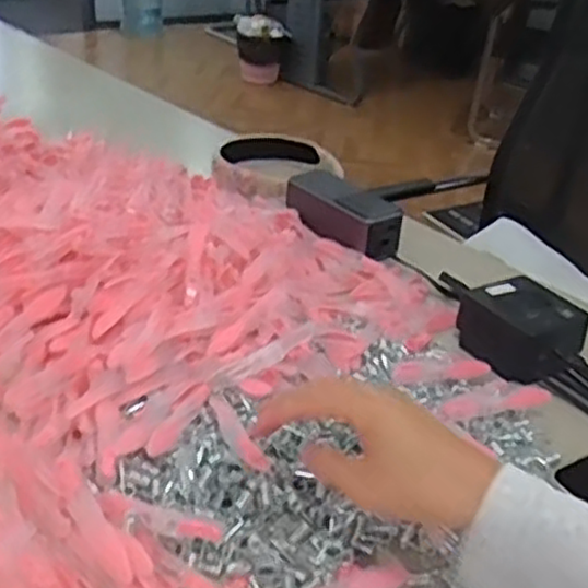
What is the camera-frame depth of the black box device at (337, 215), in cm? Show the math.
Opposite edges: (287, 186), (399, 238)
Actual size across the view ~ 12.5 cm
Apparent size = sqrt((399 - 287)**2 + (238 - 186)**2) = 123 px
Focal length ~ 790 px
Depth = focal length * actual size / apparent size = 790 * 12.5 / 123 = 80.3 cm
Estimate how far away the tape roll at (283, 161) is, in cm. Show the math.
Opposite edges: (214, 157), (344, 177)
Actual size across the view ~ 15.5 cm
Apparent size = sqrt((344 - 214)**2 + (177 - 157)**2) = 132 px
Depth = focal length * actual size / apparent size = 790 * 15.5 / 132 = 92.8 cm
